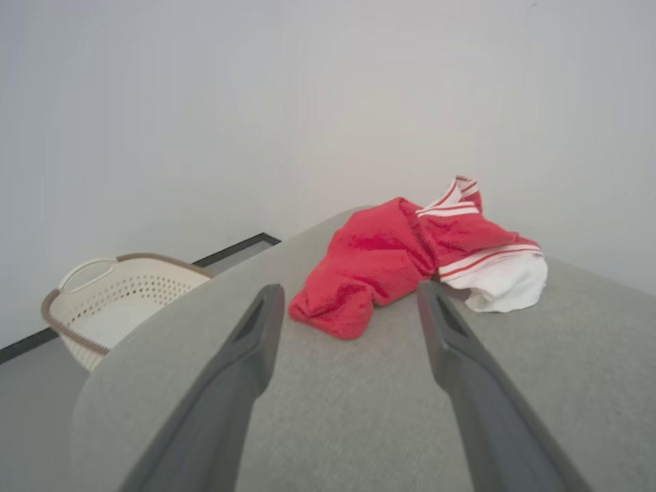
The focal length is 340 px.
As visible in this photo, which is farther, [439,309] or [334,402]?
[334,402]

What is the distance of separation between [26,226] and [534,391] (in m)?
0.845

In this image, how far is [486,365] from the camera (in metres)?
0.069

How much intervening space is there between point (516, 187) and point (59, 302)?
0.926 meters

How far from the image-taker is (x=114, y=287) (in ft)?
2.504

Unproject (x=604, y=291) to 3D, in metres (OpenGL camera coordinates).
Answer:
(0.337, -0.055, -0.373)

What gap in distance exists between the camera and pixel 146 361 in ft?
0.945

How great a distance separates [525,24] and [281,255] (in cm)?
57.5

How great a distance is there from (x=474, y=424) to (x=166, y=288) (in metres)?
0.831

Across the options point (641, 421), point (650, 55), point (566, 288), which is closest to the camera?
point (641, 421)

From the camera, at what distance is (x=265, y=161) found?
3.471ft

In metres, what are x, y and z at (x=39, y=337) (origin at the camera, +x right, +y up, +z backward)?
(-0.599, -0.190, -0.712)

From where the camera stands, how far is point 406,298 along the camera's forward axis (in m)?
0.341

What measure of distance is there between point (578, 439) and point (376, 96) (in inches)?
28.61

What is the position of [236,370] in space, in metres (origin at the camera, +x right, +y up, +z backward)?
(-0.020, -0.028, -0.074)

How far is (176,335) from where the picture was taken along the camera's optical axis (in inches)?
12.20

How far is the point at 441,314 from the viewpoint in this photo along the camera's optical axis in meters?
0.086

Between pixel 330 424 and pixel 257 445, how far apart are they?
0.051 metres

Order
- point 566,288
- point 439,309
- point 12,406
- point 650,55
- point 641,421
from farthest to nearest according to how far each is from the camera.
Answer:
point 12,406
point 650,55
point 566,288
point 641,421
point 439,309

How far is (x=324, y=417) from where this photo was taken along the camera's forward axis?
0.235 meters

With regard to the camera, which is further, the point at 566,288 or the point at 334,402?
the point at 566,288

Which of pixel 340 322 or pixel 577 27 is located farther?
pixel 577 27

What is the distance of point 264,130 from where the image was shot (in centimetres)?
99.4
